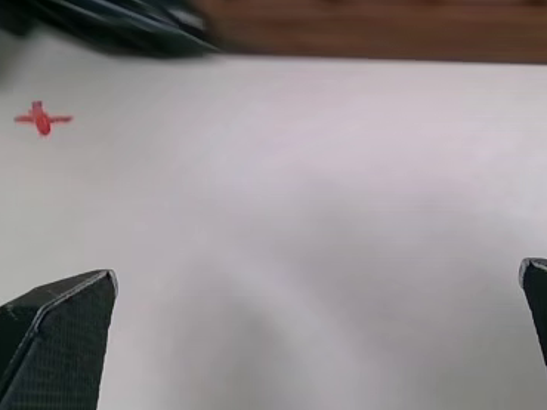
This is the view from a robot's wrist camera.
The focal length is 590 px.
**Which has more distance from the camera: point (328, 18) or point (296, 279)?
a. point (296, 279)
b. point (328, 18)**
b.

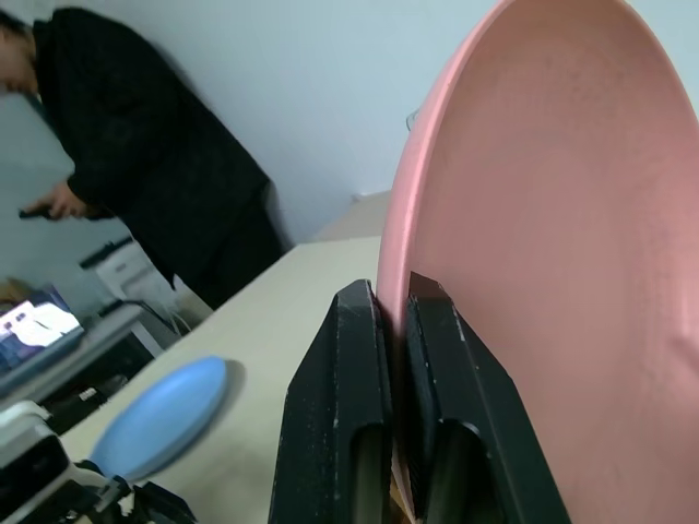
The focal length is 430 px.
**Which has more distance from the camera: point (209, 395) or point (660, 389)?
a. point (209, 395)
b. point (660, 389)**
a.

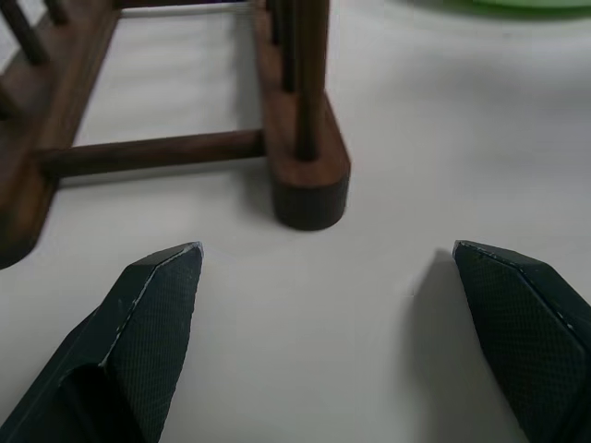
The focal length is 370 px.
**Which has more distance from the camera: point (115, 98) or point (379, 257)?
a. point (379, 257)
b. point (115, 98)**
b.

